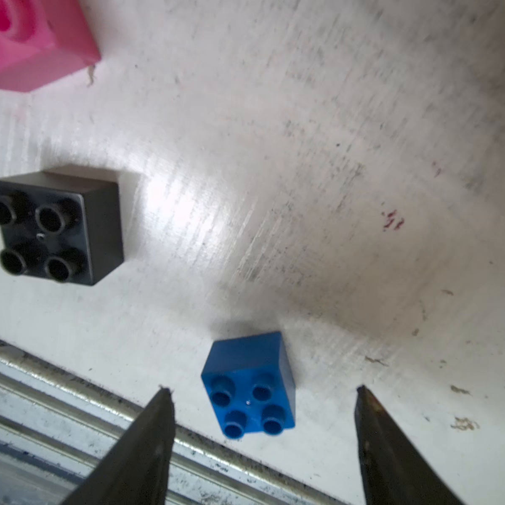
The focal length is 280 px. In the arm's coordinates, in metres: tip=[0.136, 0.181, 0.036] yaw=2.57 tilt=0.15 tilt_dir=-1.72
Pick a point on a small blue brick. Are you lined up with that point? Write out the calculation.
Small blue brick: pixel (250, 384)
Spot straight below the gripper: (269, 377)
Error right in the picture: about -0.007 m
Error up in the picture: about -0.003 m
Picture right, in the arm's axes = (cos(yaw), sin(yaw)) = (cos(2.57), sin(2.57)) = (-0.841, 0.541)
Picture up, in the arm's axes = (-sin(yaw), cos(yaw)) = (-0.541, -0.841)
Move = error right * picture right + error up * picture up = -0.007 * (-0.841, 0.541) + (-0.003) * (-0.541, -0.841) = (0.008, -0.001) m
Target = tip + move = (0.136, 0.181) + (0.008, -0.001) = (0.144, 0.180) m
Length of the move = sqrt(0.008^2 + (-0.001)^2) = 0.008 m
Lined up (within 0.02 m)? 0.008 < 0.02, so yes
